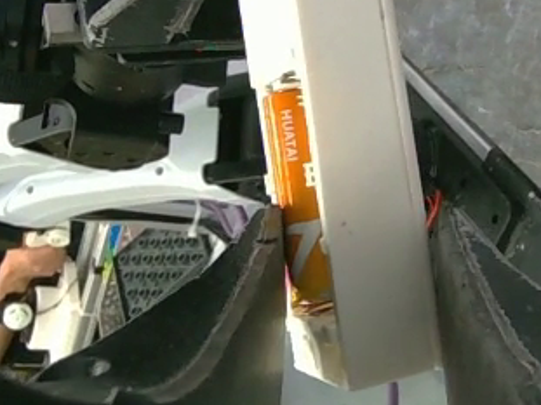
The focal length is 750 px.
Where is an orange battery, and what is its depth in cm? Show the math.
Pixel: (286, 129)
Edges: (277, 81), (315, 312)
Size in the image = √((315 − 277)² + (312 − 81)²) = 234 px
Real size ≈ 4.5 cm
Distance = focal length × real size / size in the image = 750 × 4.5 / 234 = 14.4 cm
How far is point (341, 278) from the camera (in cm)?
13.1
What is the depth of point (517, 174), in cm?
44.5
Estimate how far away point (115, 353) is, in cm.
7.7
